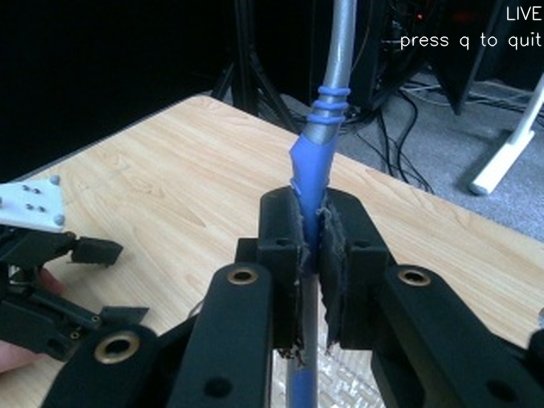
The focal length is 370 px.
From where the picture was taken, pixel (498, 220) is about 4.1 ft away.
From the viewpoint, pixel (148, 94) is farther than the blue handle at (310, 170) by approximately 3.3 ft.
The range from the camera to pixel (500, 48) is 6.0 ft.
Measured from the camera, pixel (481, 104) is 5.9 ft away.
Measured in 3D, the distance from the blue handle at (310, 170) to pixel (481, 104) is 6.7 ft.
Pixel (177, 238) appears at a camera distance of 1.2 ft.
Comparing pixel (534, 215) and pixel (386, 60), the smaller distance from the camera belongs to pixel (534, 215).
